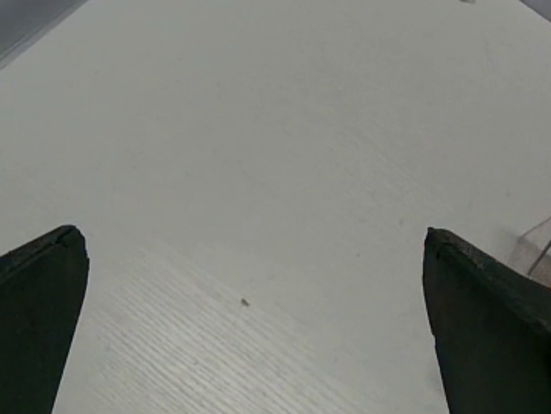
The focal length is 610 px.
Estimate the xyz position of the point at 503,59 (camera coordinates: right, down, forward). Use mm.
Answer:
(238, -154, 624)

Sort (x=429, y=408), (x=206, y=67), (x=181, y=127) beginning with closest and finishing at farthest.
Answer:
1. (x=429, y=408)
2. (x=181, y=127)
3. (x=206, y=67)

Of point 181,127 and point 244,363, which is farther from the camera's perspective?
point 181,127

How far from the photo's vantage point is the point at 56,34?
47.6cm

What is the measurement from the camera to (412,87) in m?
0.568

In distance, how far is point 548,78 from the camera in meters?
0.632

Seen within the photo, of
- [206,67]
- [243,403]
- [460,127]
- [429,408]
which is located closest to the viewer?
[243,403]

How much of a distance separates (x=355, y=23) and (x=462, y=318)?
504 millimetres

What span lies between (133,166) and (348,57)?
231 mm

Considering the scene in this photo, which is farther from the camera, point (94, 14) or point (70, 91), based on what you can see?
point (94, 14)

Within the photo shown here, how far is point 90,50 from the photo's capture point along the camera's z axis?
1.573 feet

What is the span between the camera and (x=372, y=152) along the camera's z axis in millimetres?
523

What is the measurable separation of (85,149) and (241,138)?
0.398 ft

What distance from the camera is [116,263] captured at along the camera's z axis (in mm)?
416

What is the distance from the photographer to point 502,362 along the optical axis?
0.098 m

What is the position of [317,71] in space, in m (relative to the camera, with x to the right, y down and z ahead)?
(0.037, -0.122, 0.540)

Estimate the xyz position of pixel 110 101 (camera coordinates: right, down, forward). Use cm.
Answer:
(-12.8, -8.2, 46.6)

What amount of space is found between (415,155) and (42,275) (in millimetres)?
450

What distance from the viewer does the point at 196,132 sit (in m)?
0.478

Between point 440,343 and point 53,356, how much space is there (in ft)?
0.275

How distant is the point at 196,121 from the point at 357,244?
0.526 feet

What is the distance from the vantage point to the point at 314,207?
48.2cm

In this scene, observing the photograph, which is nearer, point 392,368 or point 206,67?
point 392,368
